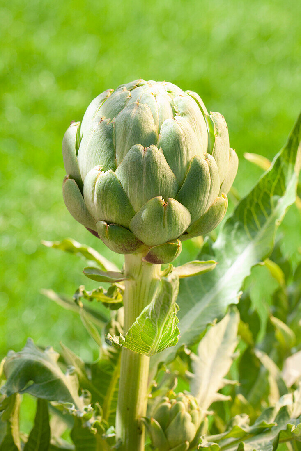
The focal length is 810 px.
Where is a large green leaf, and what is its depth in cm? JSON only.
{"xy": [238, 247], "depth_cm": 53.6}
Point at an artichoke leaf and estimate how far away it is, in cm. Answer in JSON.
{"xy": [221, 144], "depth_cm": 44.9}
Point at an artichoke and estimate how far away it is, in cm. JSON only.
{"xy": [148, 168], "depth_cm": 42.5}
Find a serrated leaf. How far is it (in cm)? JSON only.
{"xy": [214, 359], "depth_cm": 58.2}
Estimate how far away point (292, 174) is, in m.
0.53
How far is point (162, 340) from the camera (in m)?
0.44
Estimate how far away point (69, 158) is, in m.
0.46
